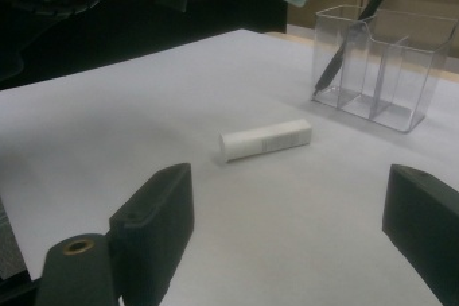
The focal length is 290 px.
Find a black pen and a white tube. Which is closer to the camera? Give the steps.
Black pen: at (341, 57), depth ≈ 31.2 cm
White tube: at (267, 139), depth ≈ 27.4 cm
Depths: 27.4 < 31.2
Answer: white tube
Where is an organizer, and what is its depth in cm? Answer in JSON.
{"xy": [396, 74], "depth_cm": 28.1}
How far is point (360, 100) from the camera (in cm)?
32.4
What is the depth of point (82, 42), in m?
0.80
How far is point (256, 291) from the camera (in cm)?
17.5
